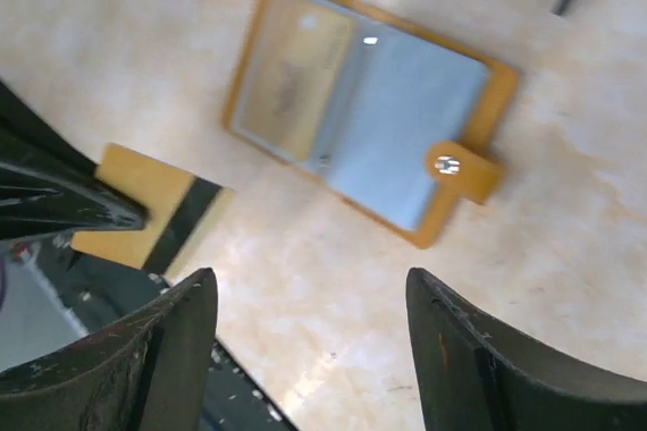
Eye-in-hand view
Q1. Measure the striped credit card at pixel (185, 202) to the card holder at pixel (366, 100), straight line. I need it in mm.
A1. They're about 115 mm apart.

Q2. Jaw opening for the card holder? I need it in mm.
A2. It measures about 100 mm.

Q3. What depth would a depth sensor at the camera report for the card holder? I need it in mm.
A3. That's 267 mm.

